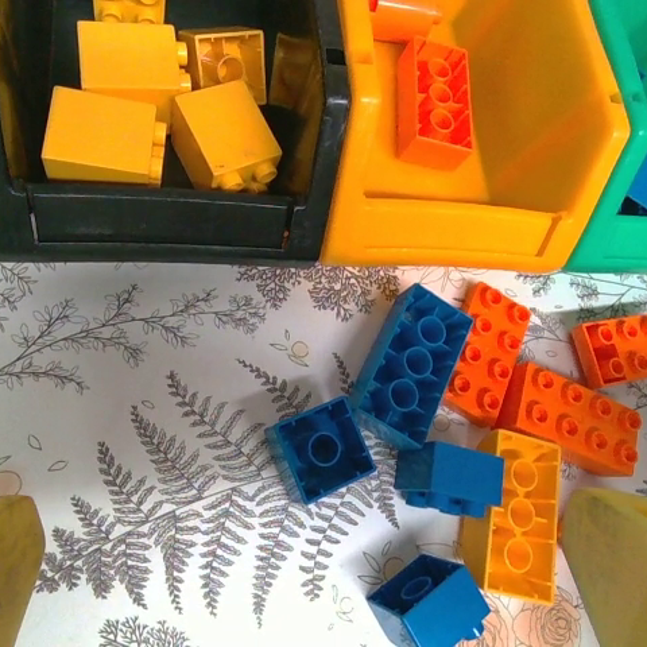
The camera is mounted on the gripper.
Query: Would pushing the small blue brick located at x=432, y=605 to the right, as seen from the camera, move it toward the red-orange lego located at x=549, y=407?
Result: yes
Query: If this photo were turned upside down, would the small blue brick located at x=432, y=605 show up to the right or left of the red-orange lego located at x=549, y=407?
Result: right
